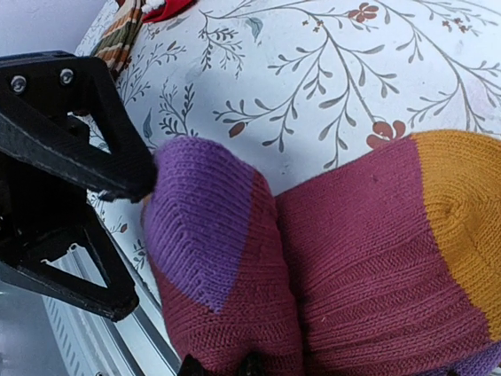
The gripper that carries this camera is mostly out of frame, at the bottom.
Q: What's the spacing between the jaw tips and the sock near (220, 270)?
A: 3.7 cm.
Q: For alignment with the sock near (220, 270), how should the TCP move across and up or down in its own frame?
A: Left by 0.1 cm and up by 3.6 cm.
